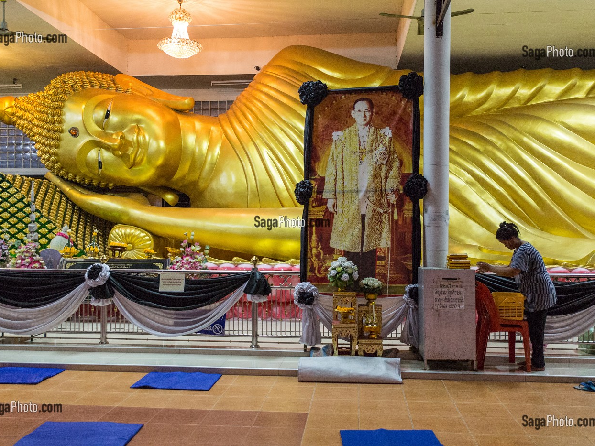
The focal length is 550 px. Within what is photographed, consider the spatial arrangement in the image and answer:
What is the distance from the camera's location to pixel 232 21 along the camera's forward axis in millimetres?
8053

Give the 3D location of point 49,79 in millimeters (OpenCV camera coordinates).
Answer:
(-4183, -2433, 9175)

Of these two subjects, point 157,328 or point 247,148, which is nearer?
point 157,328

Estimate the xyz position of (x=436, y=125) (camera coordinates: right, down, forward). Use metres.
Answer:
(1.15, -0.80, 4.53)

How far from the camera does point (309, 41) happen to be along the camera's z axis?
8495 mm

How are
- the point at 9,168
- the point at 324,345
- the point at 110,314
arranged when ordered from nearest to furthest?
the point at 324,345
the point at 110,314
the point at 9,168

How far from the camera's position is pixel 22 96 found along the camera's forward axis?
8.14 m

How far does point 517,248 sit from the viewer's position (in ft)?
13.8

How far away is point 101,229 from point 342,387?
5.73 metres

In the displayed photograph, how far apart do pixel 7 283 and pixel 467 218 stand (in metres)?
5.14

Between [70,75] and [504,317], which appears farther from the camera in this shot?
[70,75]

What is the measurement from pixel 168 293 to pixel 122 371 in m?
0.81

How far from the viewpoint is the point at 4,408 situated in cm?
328

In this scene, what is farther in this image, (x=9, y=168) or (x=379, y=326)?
(x=9, y=168)

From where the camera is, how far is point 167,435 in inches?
113

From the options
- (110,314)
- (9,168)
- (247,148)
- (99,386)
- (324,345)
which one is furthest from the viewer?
(9,168)

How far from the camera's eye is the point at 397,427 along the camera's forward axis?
9.84 ft

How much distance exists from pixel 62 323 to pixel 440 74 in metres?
4.18

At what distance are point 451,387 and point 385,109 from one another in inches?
93.4

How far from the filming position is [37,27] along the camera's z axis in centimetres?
710

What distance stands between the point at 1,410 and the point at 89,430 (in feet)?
2.56

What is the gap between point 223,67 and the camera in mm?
8559

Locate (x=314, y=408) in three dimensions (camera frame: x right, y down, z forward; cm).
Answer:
(10, 114, 335)
